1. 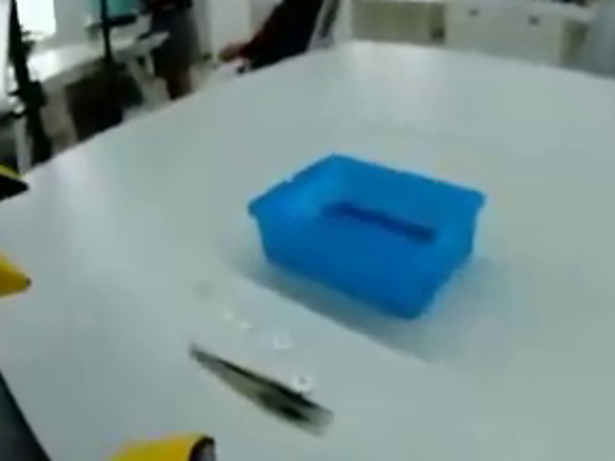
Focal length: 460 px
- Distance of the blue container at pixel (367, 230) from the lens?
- Its depth is about 42.6 centimetres.
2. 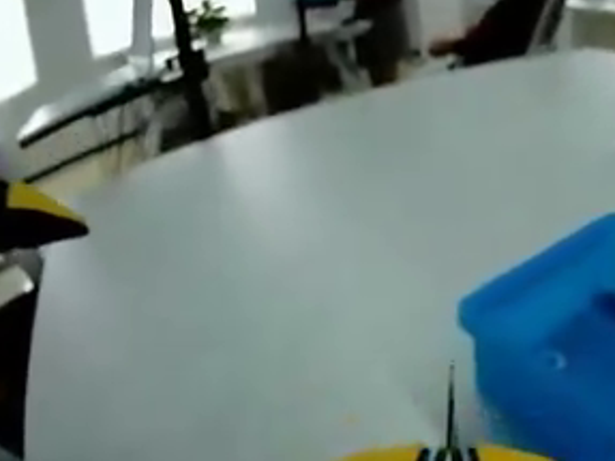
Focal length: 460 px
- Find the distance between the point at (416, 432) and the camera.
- Maybe 19.3 centimetres.
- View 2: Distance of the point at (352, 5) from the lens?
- Approximately 222.7 centimetres.
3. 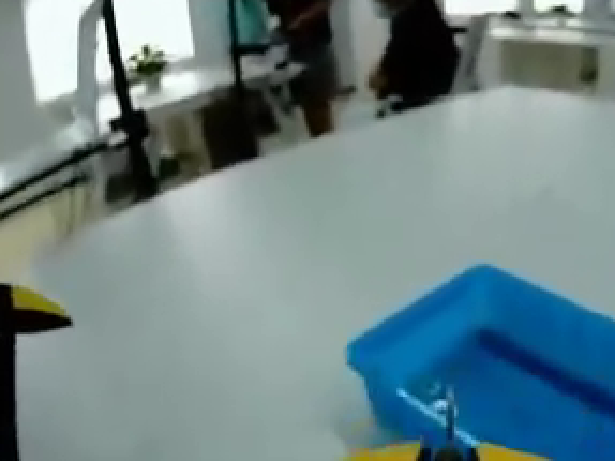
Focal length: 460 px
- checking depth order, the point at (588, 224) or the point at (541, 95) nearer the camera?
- The point at (588, 224), it seems.
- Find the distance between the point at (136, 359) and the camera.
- 37.0 centimetres, roughly.
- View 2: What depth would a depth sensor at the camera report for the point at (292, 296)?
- Looks like 30.8 centimetres.
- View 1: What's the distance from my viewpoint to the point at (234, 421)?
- Roughly 27.6 centimetres.
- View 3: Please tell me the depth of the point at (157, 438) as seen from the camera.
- The camera is 28.7 centimetres from the point at (157, 438).
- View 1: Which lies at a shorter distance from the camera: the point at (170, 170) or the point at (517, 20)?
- That would be the point at (170, 170).
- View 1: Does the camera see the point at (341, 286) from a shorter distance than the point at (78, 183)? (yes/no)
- Yes
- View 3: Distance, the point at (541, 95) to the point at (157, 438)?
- Around 102.0 centimetres.
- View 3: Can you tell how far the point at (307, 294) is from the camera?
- The camera is 40.4 centimetres from the point at (307, 294).
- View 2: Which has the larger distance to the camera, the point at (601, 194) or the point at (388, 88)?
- The point at (388, 88).
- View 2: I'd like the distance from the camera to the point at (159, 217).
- Roughly 47.5 centimetres.
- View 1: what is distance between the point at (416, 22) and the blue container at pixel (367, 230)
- Around 377.9 centimetres, point to point.
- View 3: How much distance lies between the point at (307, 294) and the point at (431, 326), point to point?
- ~14.9 centimetres
